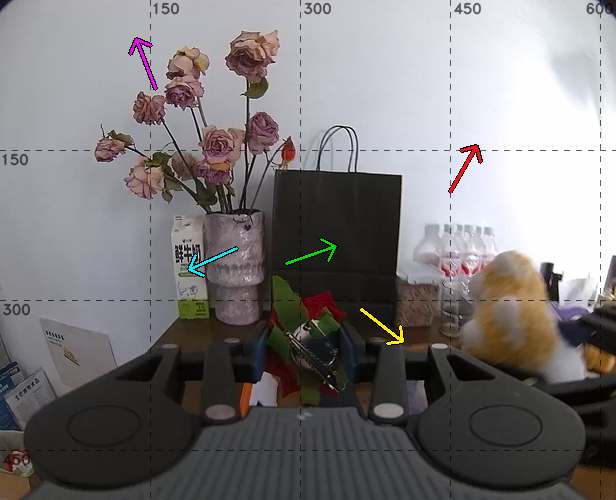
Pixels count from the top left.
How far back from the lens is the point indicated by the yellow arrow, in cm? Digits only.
54.9
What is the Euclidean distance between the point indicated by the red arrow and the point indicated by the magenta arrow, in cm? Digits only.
101.2
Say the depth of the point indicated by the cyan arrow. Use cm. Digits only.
59.9
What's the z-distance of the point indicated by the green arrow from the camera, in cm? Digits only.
56.9
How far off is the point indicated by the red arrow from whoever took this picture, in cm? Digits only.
60.8
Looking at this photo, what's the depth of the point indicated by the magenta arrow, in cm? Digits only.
55.1
